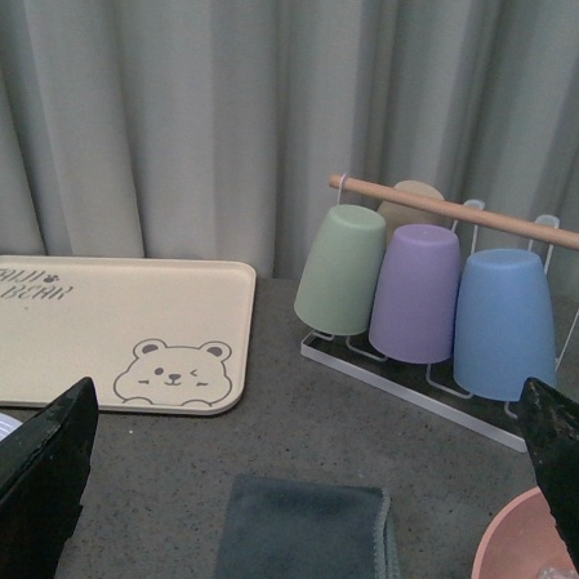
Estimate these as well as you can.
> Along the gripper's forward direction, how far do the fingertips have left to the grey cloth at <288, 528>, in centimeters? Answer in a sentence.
The axial distance from the jaws to the grey cloth at <288, 528> is 15.1 centimeters.
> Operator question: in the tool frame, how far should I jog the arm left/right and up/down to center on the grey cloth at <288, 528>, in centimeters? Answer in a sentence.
Aligning the claw with the grey cloth at <288, 528> in the gripper's own frame takes 1.5 centimeters right and 27.0 centimeters down.
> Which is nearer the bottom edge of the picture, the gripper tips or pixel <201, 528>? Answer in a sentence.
Pixel <201, 528> is closer to the bottom edge than the gripper tips.
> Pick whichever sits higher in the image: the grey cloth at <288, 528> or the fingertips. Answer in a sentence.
The fingertips are higher in the image.
